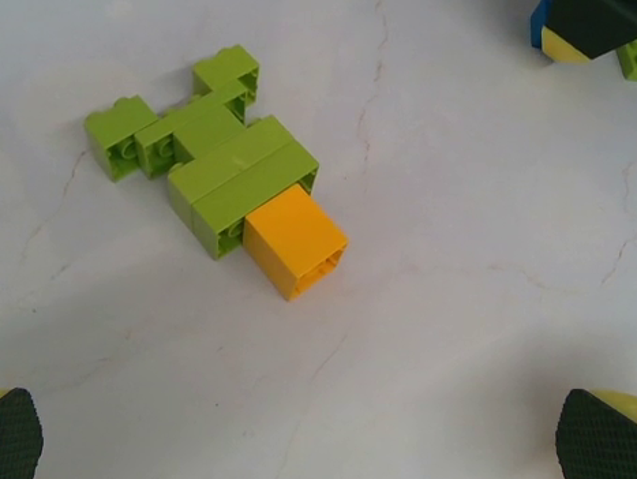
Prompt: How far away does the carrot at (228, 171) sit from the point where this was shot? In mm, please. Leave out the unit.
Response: 252

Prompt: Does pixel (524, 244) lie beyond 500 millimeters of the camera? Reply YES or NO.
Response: NO.

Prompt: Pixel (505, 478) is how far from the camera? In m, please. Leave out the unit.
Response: 0.247

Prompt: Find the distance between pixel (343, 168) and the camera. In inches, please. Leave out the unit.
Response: 11.9

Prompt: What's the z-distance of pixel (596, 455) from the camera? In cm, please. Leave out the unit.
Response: 8.7

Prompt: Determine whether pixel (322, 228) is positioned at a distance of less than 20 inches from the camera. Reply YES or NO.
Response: YES.

